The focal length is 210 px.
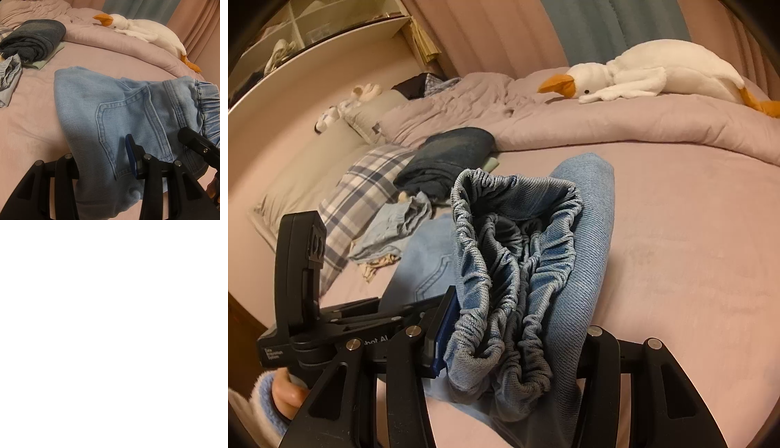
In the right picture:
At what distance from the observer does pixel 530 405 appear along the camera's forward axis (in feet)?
0.221

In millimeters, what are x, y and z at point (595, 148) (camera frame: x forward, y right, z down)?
(380, 187, -168)

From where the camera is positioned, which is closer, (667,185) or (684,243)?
(684,243)

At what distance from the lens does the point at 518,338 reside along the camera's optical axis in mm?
81

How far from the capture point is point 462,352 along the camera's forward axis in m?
0.063

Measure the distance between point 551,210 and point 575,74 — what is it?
0.652m

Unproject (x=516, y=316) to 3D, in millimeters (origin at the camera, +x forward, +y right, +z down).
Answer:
(83, 5, 35)

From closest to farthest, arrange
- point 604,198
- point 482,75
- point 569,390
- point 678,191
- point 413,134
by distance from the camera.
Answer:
point 569,390
point 604,198
point 678,191
point 413,134
point 482,75

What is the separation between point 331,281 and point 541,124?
0.704m

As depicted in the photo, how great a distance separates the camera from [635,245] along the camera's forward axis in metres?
0.211

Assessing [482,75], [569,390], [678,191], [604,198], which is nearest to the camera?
[569,390]

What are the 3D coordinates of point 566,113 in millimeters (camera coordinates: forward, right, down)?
(417, 143, -271)

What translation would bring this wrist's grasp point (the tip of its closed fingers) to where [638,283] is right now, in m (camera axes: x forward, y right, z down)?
(0.051, 0.136, 0.017)

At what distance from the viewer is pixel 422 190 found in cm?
43.2

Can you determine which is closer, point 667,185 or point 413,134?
point 667,185

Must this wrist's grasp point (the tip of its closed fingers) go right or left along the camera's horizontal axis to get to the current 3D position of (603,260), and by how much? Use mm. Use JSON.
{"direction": "right", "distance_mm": 41}

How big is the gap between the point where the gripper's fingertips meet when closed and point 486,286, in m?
0.054

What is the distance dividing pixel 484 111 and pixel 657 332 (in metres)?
0.791

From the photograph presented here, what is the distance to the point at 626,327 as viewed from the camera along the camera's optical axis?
0.157 metres

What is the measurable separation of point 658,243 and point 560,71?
926 mm

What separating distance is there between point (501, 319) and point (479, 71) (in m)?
1.443

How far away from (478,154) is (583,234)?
41.9 cm

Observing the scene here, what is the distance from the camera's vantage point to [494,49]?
2.969 feet

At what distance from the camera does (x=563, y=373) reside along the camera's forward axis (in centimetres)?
6.5

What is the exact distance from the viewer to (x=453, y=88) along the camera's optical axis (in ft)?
2.916

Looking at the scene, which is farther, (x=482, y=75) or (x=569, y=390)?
(x=482, y=75)

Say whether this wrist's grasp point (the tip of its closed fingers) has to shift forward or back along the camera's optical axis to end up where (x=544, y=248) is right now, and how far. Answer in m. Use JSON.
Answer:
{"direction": "back", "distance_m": 0.038}
